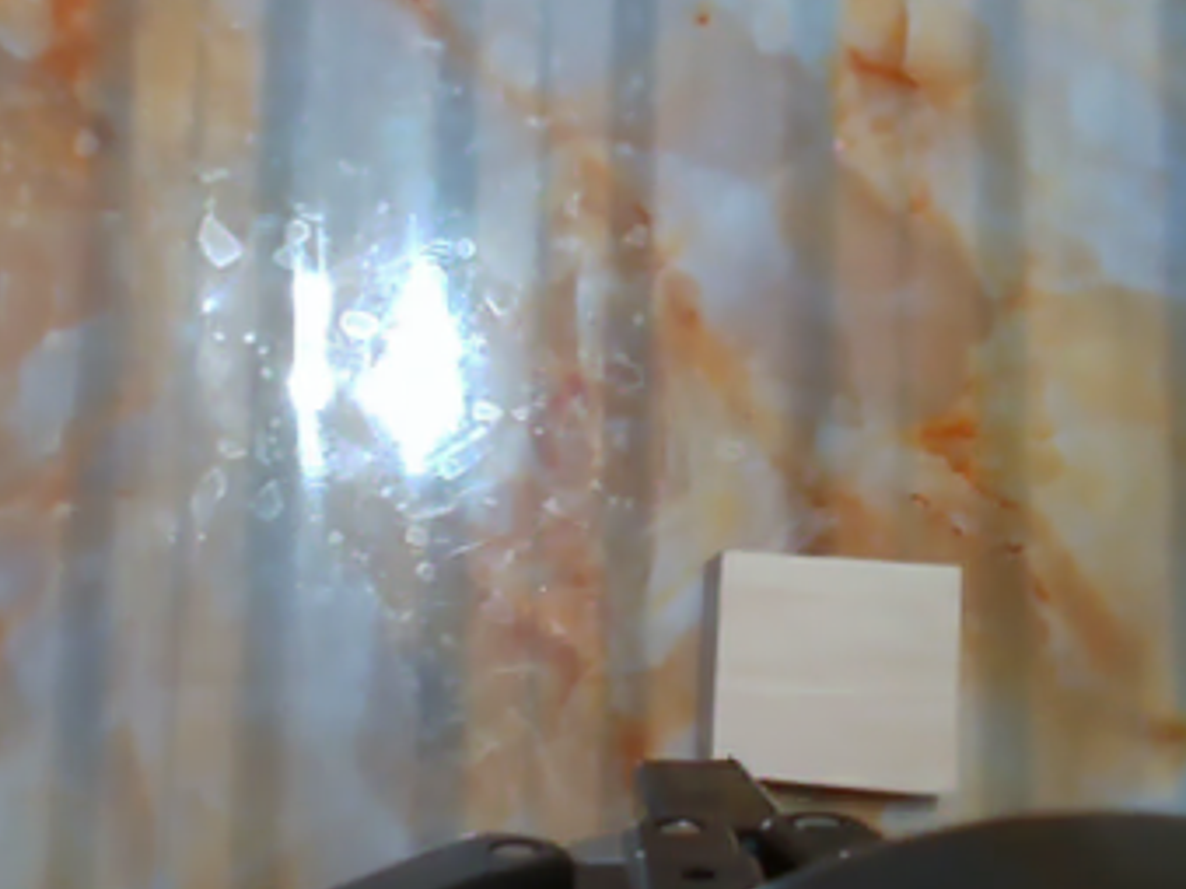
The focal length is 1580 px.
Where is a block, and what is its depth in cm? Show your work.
Location: (830, 663)
Opposite edges: (703, 664), (955, 682)
Apparent size = sqrt((955 - 703)^2 + (682 - 664)^2) = 253 px
Real size ≈ 5.3 cm
Distance = focal length * real size / apparent size = 1580 * 5.3 / 253 = 33.1 cm
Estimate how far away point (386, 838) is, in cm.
38.9
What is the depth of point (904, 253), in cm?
39.5
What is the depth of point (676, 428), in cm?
39.5
